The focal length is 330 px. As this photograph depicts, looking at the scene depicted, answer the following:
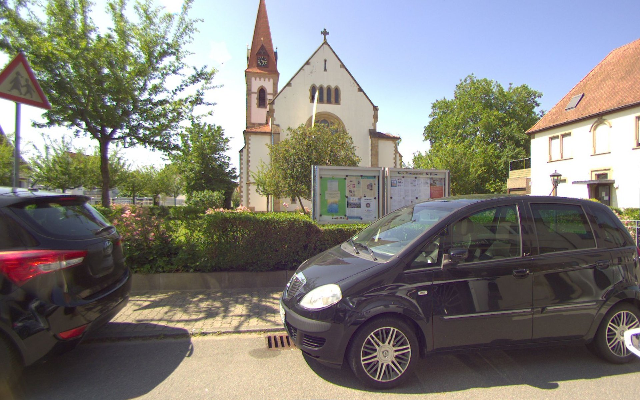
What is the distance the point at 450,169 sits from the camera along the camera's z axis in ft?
53.3

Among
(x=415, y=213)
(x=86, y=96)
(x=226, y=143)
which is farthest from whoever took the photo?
(x=226, y=143)

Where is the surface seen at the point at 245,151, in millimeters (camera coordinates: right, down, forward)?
(-8252, -5271, 35377)

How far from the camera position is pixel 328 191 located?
20.6 ft

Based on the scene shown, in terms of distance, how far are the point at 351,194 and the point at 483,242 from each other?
2.51 m

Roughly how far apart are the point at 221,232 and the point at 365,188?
2.81 metres

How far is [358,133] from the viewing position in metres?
37.7

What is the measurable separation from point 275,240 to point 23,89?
4398 millimetres

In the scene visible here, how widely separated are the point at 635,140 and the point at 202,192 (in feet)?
117

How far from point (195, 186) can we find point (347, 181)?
119ft

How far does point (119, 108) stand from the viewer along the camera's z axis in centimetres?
590

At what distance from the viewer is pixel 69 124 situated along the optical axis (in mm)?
6077

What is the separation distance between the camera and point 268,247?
5843 mm

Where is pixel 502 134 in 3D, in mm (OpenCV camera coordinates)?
(22888, -8291, 41633)

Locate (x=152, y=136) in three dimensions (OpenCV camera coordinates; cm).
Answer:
(-357, -134, 688)

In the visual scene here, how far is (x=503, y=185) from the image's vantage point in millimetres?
39537

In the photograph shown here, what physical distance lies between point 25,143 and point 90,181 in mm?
6744

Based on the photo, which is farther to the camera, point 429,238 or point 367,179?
point 367,179

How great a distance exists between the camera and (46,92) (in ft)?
18.4

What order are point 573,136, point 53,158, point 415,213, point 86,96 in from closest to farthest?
point 415,213 → point 86,96 → point 53,158 → point 573,136

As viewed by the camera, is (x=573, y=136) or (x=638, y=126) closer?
(x=638, y=126)

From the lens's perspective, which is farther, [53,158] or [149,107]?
[53,158]

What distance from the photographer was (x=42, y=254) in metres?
2.62
